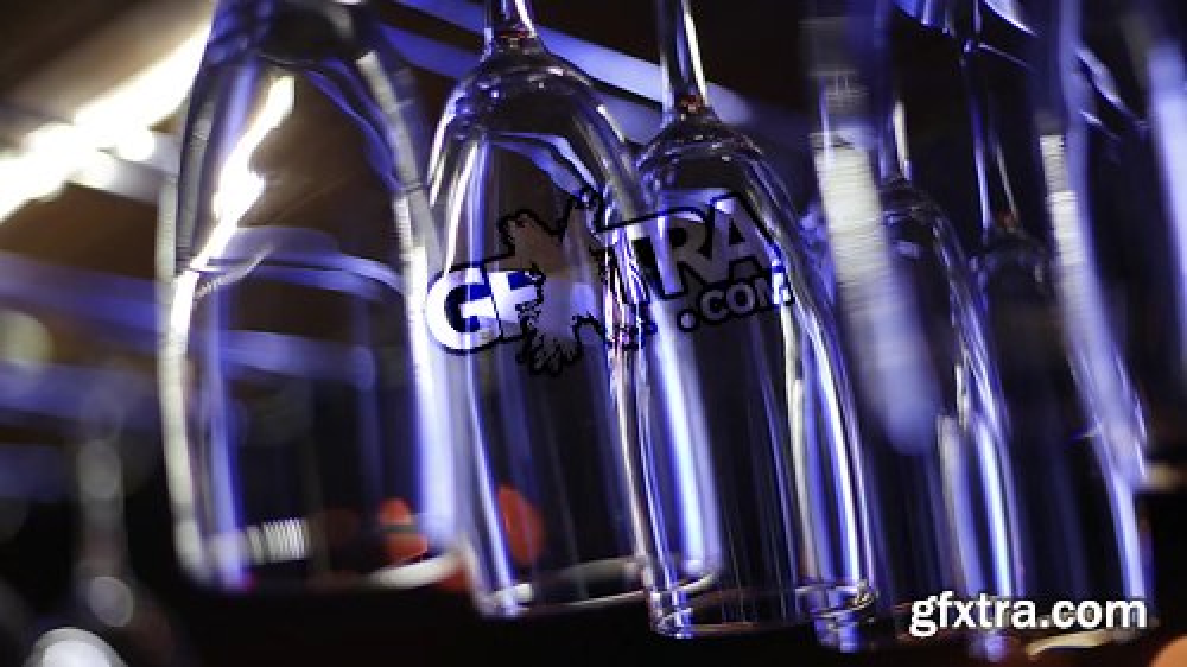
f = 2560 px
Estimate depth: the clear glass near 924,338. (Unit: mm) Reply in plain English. Roughly 714 millimeters from the viewpoint.
